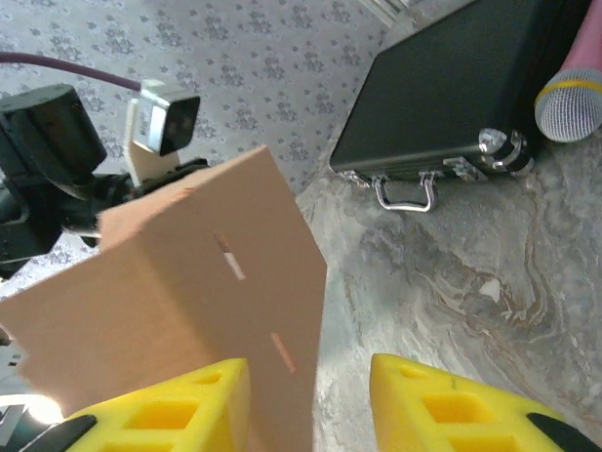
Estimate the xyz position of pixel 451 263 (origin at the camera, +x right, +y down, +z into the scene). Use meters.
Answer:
(0.149, 0.037, 0.374)

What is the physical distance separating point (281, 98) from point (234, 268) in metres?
0.710

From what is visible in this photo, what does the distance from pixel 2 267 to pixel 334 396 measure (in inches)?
13.89

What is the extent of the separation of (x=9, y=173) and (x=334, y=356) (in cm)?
37.4

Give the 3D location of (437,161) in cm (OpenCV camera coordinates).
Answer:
(13.7, -6.5, 38.1)

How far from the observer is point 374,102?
0.528 meters

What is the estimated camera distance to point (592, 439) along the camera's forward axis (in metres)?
0.222

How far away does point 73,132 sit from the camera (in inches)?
11.44

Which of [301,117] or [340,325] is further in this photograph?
[301,117]

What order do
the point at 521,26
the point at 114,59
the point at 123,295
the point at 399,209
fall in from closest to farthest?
the point at 123,295 → the point at 521,26 → the point at 399,209 → the point at 114,59

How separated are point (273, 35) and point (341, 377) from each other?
647mm

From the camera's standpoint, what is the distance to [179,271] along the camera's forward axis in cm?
10.2

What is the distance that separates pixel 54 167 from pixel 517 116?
0.371 metres

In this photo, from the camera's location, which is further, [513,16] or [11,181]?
[513,16]

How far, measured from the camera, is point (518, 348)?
28.2 cm

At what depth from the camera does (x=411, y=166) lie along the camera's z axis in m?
0.424

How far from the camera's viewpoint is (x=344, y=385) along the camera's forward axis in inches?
16.87

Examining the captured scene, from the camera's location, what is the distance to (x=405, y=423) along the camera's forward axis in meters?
0.063

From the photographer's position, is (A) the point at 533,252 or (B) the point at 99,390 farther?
(A) the point at 533,252

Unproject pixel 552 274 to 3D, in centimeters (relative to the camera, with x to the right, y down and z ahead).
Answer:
(19.2, 3.7, 28.4)

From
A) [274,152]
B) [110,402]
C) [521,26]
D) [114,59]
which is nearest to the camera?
[110,402]

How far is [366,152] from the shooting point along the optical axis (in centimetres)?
48.8

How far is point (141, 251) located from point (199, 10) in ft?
2.465
